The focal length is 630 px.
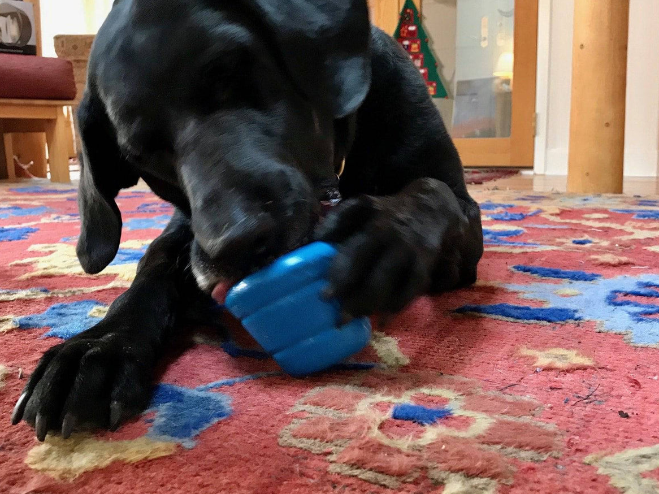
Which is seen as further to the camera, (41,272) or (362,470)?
(41,272)

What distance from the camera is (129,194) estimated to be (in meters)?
3.21

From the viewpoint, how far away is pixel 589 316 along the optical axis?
35.8 inches

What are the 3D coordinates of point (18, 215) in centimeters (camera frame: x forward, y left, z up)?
(241, 119, 12)

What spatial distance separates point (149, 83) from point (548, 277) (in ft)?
2.62

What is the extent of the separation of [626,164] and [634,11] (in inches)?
38.3

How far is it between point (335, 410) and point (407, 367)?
15cm

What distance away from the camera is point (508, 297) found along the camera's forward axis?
104 cm

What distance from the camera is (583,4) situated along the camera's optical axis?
2.56 meters

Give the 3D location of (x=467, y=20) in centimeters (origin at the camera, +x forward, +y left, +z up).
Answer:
(472, -104, 171)

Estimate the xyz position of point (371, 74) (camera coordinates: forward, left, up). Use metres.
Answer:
(0.87, -0.06, 0.24)

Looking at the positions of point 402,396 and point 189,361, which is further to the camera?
point 189,361

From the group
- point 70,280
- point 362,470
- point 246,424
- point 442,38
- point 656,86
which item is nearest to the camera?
point 362,470

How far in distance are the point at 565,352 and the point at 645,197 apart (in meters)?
2.08

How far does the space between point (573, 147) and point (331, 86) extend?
7.30ft

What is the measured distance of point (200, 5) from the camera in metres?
0.78

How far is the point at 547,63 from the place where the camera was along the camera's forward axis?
4278 millimetres

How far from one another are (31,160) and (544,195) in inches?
163

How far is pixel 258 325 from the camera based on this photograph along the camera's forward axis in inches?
26.4

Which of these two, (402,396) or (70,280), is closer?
(402,396)

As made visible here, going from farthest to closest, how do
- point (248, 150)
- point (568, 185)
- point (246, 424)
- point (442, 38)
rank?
point (442, 38), point (568, 185), point (248, 150), point (246, 424)

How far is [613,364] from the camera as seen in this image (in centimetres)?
72

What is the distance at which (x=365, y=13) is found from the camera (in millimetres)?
857
